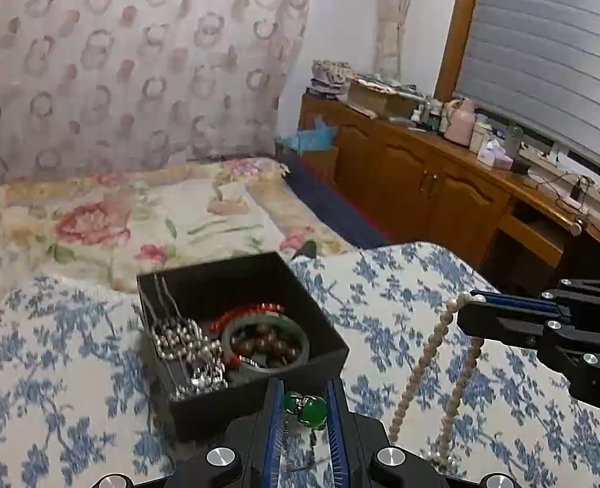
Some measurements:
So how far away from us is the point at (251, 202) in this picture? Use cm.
119.9 cm, roughly.

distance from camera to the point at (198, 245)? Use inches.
Maybe 36.7 in.

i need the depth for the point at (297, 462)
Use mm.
The point at (297, 462) sits about 211 mm away.

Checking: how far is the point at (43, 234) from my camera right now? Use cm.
I'd estimate 86.9 cm.

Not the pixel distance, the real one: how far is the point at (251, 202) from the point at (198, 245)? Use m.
It's about 0.321 m.

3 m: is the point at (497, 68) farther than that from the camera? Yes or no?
no

